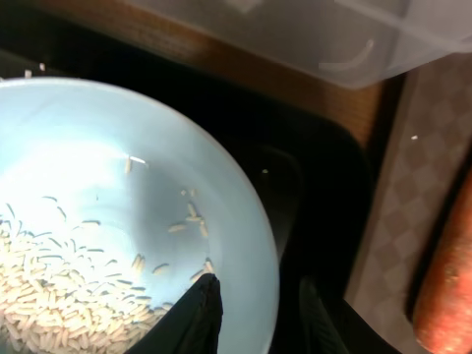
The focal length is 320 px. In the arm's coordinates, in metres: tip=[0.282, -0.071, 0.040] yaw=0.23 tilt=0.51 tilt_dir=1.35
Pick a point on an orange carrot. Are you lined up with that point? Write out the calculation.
Orange carrot: at (455, 299)
Going straight down, the gripper lands at: (231, 255)
Gap right in the picture ~ 0.096 m
Gap up in the picture ~ -0.019 m
Picture right, in the arm's axes = (cos(yaw), sin(yaw)) = (cos(0.23), sin(0.23)) = (0.974, 0.228)
Picture up, in the arm's axes = (-sin(yaw), cos(yaw)) = (-0.228, 0.974)
Move = gap right * picture right + gap up * picture up = 0.096 * (0.974, 0.228) + (-0.019) * (-0.228, 0.974) = (0.098, 0.003) m
New position = tip + move = (0.282, -0.071) + (0.098, 0.003) = (0.380, -0.068) m
Distance to move = sqrt(0.098**2 + 0.003**2) = 0.098 m
Lined up (within 0.02 m)? 0.098 >= 0.02, so no
